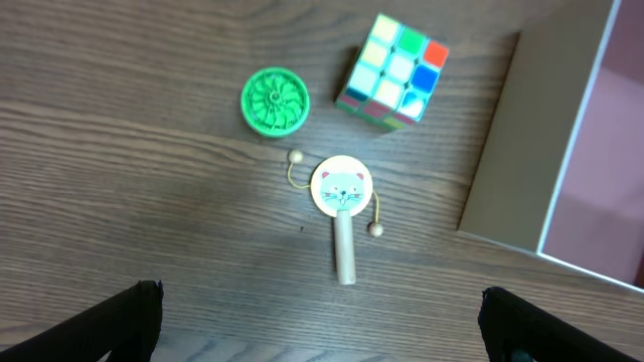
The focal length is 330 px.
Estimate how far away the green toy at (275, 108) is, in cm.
24.0
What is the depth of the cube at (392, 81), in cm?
23.3
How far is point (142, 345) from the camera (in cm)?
8.5
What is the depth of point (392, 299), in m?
0.280
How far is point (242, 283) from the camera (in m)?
0.263
